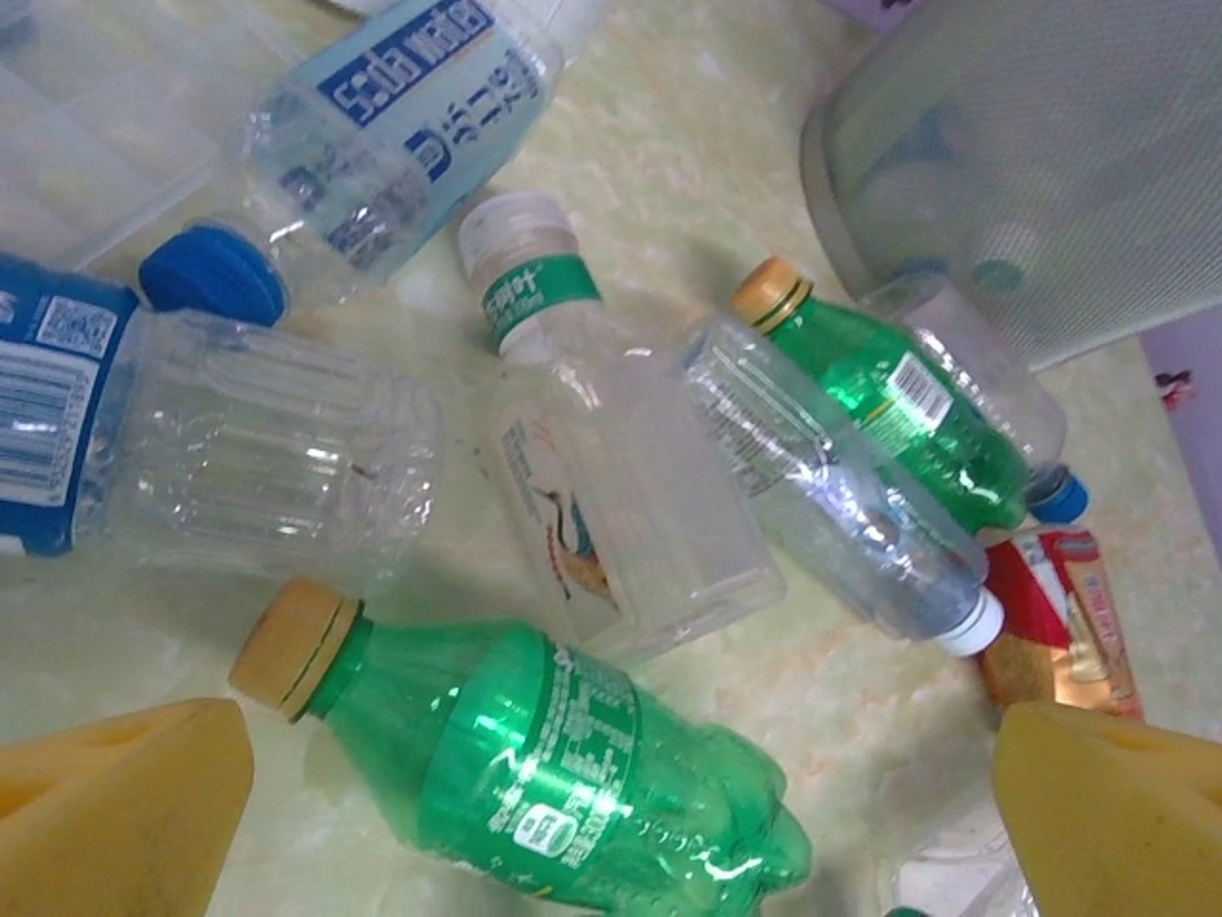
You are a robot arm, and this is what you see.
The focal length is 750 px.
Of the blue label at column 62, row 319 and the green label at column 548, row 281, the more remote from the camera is the green label.
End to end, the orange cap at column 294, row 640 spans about 2.8 cm.
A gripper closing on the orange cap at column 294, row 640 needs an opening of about 1.8 cm.
